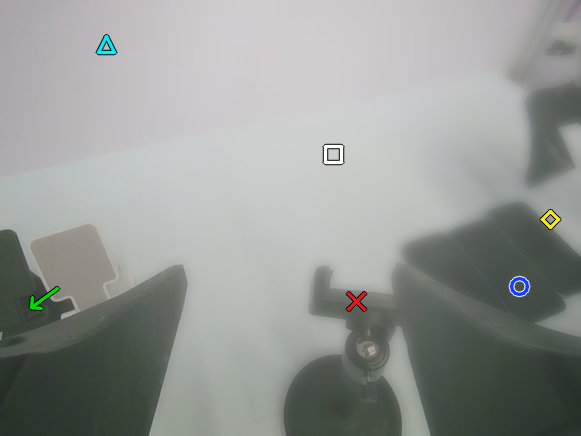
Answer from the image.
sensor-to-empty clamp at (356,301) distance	22 cm.
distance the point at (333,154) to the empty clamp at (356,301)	43 cm.
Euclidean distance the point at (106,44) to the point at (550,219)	68 cm.
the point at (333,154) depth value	61 cm.
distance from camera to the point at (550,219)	51 cm.
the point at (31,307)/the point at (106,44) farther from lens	The point at (106,44).
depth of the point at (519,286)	43 cm.
